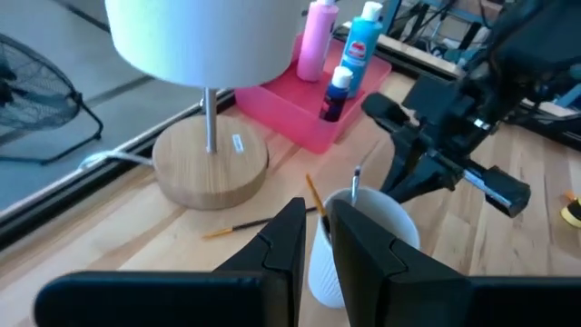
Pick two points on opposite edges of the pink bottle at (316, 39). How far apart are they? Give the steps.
Real span ≈ 4.9 cm
Edges: (303, 36), (328, 42)
Span in pixels = √((328 - 303)² + (42 - 36)²) = 26 px
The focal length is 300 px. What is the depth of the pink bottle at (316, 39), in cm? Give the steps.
Distance = focal length · real span / span in pixels = 300 · 4.9 / 26 = 56.5 cm
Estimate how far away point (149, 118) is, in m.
1.78
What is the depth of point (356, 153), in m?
0.46
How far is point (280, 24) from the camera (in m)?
0.22
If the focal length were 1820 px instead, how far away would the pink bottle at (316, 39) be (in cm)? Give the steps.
Distance = focal length · real span / span in pixels = 1820 · 4.9 / 26 = 343.0 cm
